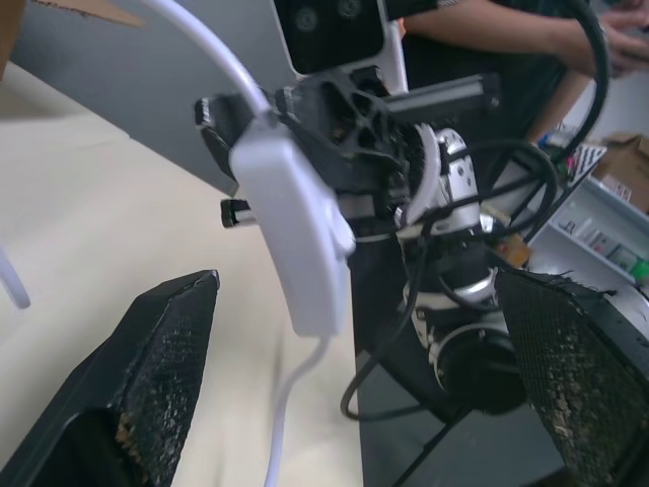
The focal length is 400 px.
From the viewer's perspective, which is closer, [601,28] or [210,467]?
[601,28]

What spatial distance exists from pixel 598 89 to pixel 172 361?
0.166m

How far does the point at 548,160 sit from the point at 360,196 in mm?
114

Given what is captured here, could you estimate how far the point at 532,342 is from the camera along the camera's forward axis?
0.085 metres

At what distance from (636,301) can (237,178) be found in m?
0.295

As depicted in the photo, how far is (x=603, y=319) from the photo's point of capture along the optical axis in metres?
0.067

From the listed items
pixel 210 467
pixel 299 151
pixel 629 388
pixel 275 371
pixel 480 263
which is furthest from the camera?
pixel 275 371

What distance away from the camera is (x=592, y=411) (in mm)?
67

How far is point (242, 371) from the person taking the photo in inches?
12.21

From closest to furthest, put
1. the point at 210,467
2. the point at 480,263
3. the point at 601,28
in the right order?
the point at 601,28, the point at 210,467, the point at 480,263

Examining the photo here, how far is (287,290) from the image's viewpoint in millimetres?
96

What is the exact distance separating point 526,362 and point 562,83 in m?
0.978

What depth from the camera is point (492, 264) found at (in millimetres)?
295

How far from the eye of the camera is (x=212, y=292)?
9.7 cm

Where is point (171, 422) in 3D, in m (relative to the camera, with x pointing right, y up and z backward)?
(-0.027, -0.031, -0.070)

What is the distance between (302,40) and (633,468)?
0.525ft

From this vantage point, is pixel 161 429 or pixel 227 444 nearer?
pixel 161 429

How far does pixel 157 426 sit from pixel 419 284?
0.761 ft

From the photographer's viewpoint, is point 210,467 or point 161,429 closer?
point 161,429

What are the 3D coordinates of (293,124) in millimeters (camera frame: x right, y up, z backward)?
(-6, 23, -76)

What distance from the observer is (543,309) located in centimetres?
8.1

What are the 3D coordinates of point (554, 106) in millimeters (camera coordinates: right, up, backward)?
(511, 310, -880)

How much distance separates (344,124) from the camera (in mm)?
94
